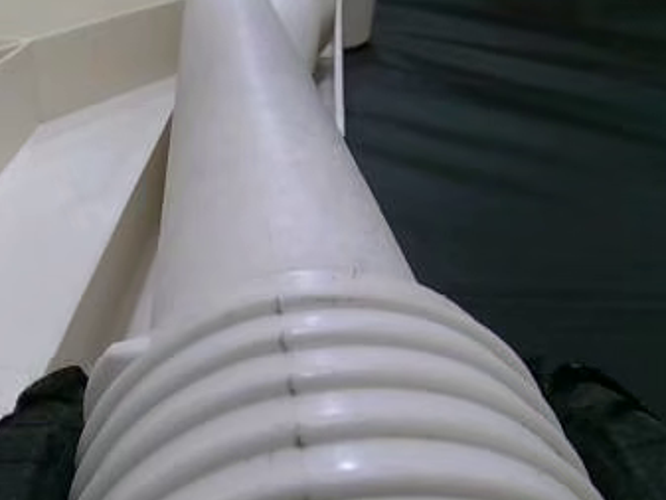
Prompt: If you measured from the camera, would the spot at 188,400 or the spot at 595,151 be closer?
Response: The closer one is the spot at 188,400.

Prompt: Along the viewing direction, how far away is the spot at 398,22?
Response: About 44.8 cm from the camera.

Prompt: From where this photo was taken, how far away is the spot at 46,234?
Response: I'd say 22.6 cm.

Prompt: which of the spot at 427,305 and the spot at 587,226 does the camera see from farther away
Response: It would be the spot at 587,226.

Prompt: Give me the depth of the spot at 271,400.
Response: It's roughly 5.9 cm from the lens.

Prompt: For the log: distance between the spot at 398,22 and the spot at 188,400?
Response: Roughly 41.2 cm.

